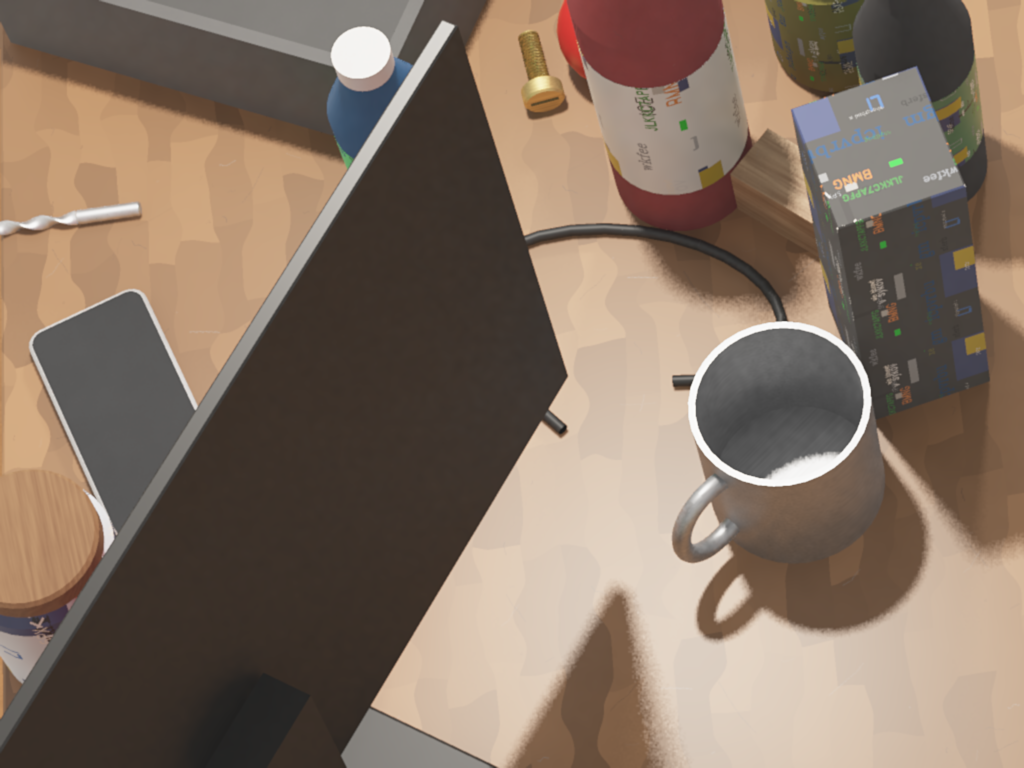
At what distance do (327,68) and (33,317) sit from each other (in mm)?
214

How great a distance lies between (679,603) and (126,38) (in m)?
0.447

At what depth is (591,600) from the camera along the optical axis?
224.8 centimetres

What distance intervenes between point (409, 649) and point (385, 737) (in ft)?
0.177

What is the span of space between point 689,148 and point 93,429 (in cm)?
35.2

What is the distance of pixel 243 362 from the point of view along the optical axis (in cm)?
180.3

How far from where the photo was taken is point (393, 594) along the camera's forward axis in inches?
81.01

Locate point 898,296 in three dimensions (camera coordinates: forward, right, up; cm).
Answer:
(216.1, 19.0, 4.3)

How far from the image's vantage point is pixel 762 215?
232.2 centimetres

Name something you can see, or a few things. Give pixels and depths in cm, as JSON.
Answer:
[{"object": "phone", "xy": [115, 395], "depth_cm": 233.6}]

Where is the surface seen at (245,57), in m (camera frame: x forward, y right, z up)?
(2.353, -0.143, 0.175)

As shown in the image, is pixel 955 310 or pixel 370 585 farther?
pixel 955 310

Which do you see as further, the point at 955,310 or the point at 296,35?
the point at 296,35

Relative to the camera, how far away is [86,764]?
1.820m

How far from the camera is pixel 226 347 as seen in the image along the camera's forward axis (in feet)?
7.704

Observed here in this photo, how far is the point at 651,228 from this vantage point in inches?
91.89

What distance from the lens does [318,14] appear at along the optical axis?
243.0 centimetres

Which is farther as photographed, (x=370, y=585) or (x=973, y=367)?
(x=973, y=367)
